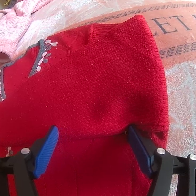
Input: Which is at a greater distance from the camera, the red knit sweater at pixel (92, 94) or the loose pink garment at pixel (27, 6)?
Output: The loose pink garment
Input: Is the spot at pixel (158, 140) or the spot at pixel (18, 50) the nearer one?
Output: The spot at pixel (158, 140)
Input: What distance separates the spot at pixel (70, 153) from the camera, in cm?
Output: 12.2 cm
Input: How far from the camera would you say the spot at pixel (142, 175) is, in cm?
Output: 9.3 cm
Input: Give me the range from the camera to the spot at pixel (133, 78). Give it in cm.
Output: 11.5 cm
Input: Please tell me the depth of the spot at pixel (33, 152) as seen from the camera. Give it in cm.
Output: 7.3 cm
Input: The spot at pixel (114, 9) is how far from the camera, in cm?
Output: 18.9 cm
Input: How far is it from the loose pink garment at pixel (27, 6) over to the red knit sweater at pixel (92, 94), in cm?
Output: 45.9 cm
